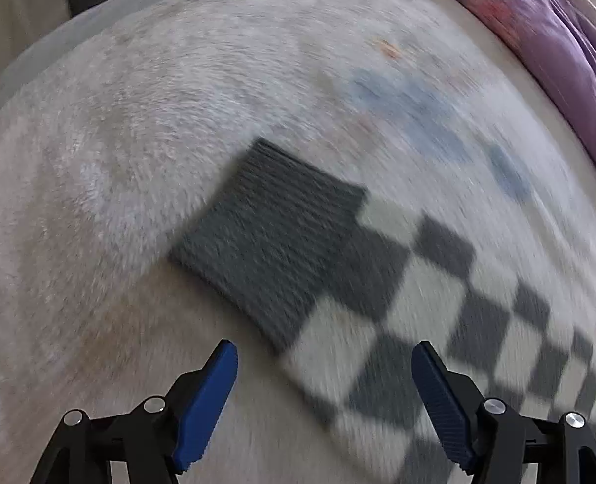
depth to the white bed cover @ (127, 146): 0.147 m
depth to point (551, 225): 0.206 m
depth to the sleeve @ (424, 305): 0.155 m
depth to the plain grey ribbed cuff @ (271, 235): 0.147 m
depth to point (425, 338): 0.149 m
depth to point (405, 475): 0.122 m
